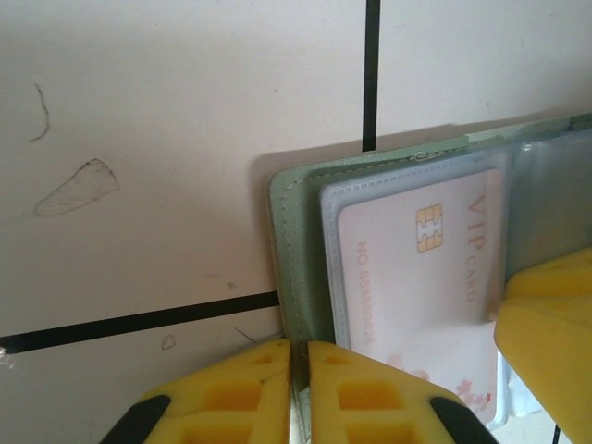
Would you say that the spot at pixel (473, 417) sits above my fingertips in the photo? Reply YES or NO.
NO.

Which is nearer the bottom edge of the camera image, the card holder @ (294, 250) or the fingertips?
The fingertips.

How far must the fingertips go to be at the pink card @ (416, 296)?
Approx. 1.3 inches.

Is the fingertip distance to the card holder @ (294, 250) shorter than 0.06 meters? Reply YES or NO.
YES.

